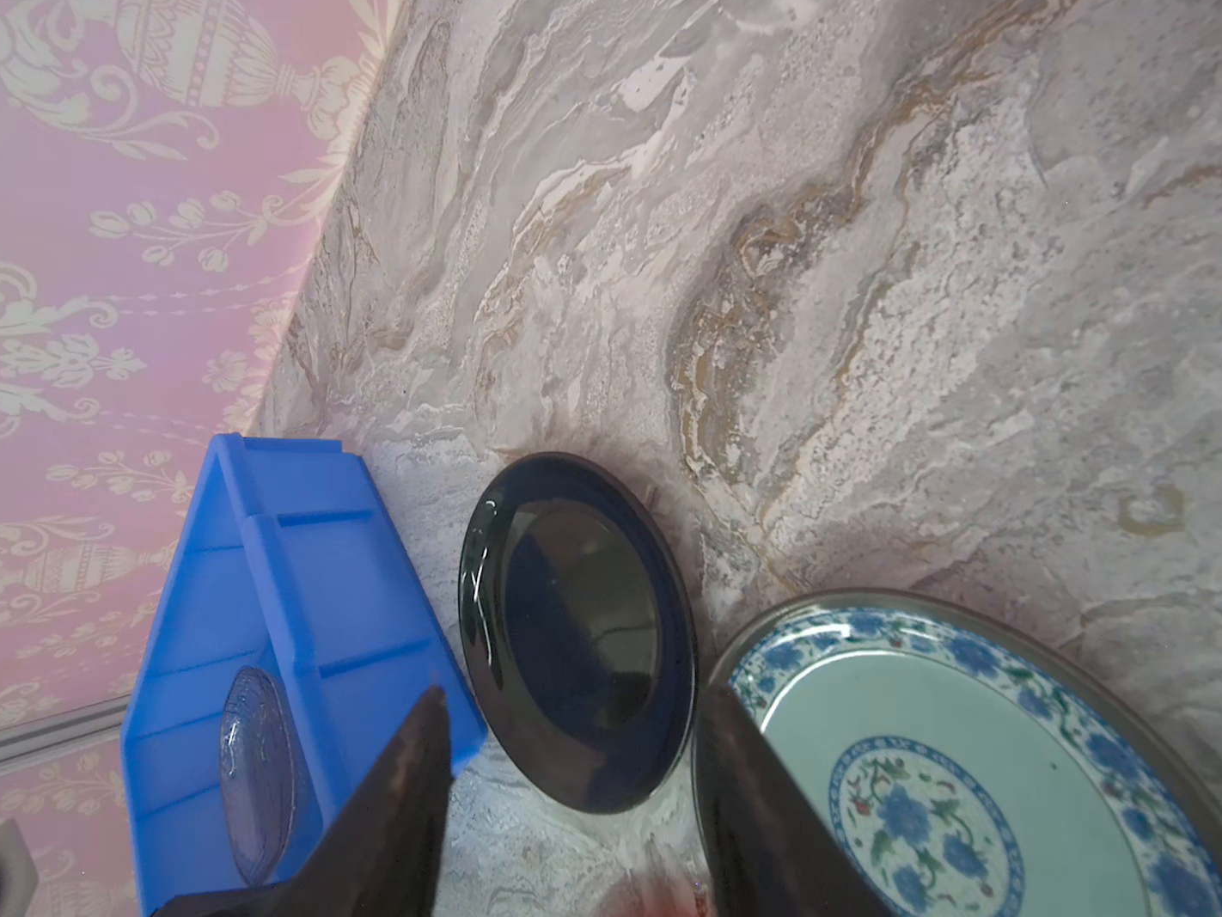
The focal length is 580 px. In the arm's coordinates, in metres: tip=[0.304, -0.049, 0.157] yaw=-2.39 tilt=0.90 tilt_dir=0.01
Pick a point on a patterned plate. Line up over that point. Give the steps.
Patterned plate: pixel (992, 803)
Spot straight below the gripper: (842, 589)
Gap right in the picture ≈ 0.036 m
Gap up in the picture ≈ -0.055 m
Picture right, in the arm's axes = (cos(yaw), sin(yaw)) = (cos(-2.39), sin(-2.39)) = (-0.731, -0.683)
Picture up, in the arm's axes = (-sin(yaw), cos(yaw)) = (0.683, -0.731)
Move = gap right × picture right + gap up × picture up = 0.036 × (-0.731, -0.683) + (-0.055) × (0.683, -0.731) = (-0.064, 0.016) m
Target = tip + move = (0.304, -0.049) + (-0.064, 0.016) = (0.240, -0.033) m
Distance to move = √((-0.064)² + 0.016²) = 0.066 m
Lined up already (within 0.02 m)? 0.066 ≥ 0.02, so no
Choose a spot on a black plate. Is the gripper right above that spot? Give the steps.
Black plate: pixel (575, 618)
Spot straight below the gripper: (842, 589)
Gap right in the picture ≈ -0.128 m
Gap up in the picture ≈ -0.034 m
Picture right, in the arm's axes = (cos(yaw), sin(yaw)) = (cos(-2.39), sin(-2.39)) = (-0.731, -0.683)
Picture up, in the arm's axes = (-sin(yaw), cos(yaw)) = (0.683, -0.731)
Move = gap right × picture right + gap up × picture up = -0.128 × (-0.731, -0.683) + (-0.034) × (0.683, -0.731) = (0.070, 0.112) m
Target = tip + move = (0.304, -0.049) + (0.070, 0.112) = (0.374, 0.063) m
Distance to move = √(0.070² + 0.112²) = 0.132 m
Lined up (within 0.02 m)? 0.132 ≥ 0.02, so no
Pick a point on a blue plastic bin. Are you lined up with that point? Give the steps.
Blue plastic bin: pixel (294, 592)
Spot straight below the gripper: (842, 589)
Gap right in the picture ≈ -0.250 m
Gap up in the picture ≈ -0.029 m
Picture right, in the arm's axes = (cos(yaw), sin(yaw)) = (cos(-2.39), sin(-2.39)) = (-0.731, -0.683)
Picture up, in the arm's axes = (-sin(yaw), cos(yaw)) = (0.683, -0.731)
Move = gap right × picture right + gap up × picture up = -0.250 × (-0.731, -0.683) + (-0.029) × (0.683, -0.731) = (0.163, 0.192) m
Target = tip + move = (0.304, -0.049) + (0.163, 0.192) = (0.467, 0.143) m
Distance to move = √(0.163² + 0.192²) = 0.252 m
Lined up (within 0.02 m)? 0.252 ≥ 0.02, so no
